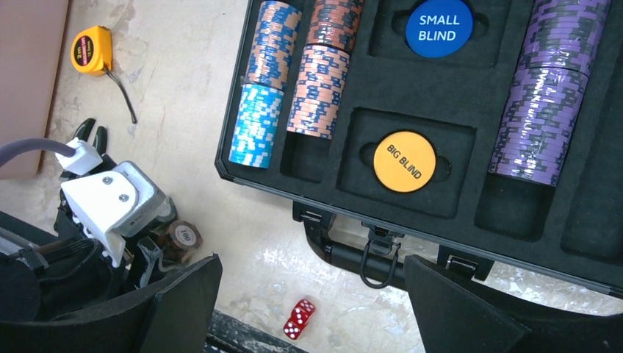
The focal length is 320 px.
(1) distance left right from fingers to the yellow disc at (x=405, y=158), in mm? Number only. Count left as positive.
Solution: -74
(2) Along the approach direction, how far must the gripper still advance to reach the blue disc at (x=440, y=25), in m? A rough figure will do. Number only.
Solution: 0.17
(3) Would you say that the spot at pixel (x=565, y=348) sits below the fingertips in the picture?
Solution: yes
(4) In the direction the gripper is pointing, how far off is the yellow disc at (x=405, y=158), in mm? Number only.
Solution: 114
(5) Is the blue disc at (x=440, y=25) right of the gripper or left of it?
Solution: right
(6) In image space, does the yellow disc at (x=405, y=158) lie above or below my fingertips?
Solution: above
